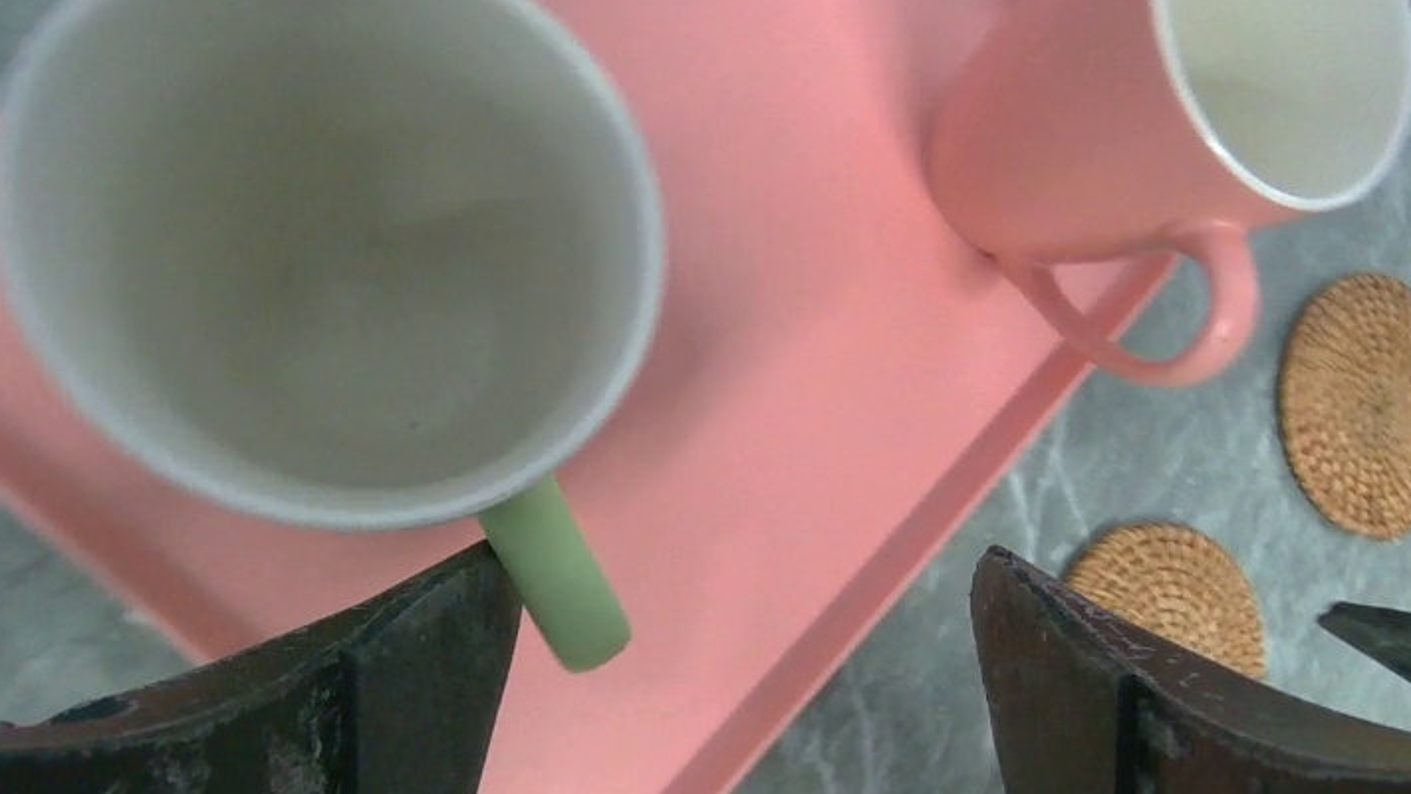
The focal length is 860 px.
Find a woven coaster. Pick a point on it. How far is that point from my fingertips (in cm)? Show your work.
Where the fingertips would meet: pixel (742, 557), depth ≈ 14.9 cm
Woven coaster: pixel (1366, 390), depth ≈ 34.0 cm
Ahead = object depth − fingertip depth = 34.0 − 14.9 = 19.1 cm
Right of the fingertips ≈ 24.2 cm
Down from the fingertips ≈ -4.4 cm
Straight-line distance = √(ahead² + right² + down²) = √(19.1² + 24.2² + (-4.4)²) = 31.1 cm
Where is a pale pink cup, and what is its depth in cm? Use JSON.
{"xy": [1173, 112], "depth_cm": 17.4}
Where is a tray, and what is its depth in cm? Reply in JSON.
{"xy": [858, 372], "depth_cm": 25.5}
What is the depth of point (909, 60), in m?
0.26
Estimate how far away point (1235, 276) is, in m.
0.19
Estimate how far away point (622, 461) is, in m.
0.23
